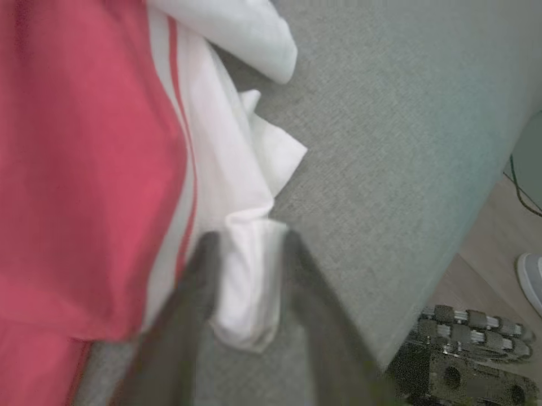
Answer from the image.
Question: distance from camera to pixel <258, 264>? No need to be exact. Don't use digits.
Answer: One hundred four millimetres.

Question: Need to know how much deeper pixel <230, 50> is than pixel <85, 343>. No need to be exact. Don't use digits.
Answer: Thirty-five millimetres.

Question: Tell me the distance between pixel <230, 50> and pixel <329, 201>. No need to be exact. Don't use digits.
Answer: Eighty millimetres.

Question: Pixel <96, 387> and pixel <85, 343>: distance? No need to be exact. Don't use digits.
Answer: Fifteen millimetres.

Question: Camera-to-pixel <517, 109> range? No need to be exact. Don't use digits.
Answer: Two hundred twenty-eight millimetres.

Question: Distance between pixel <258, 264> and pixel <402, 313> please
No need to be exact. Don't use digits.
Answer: Eighty-eight millimetres.

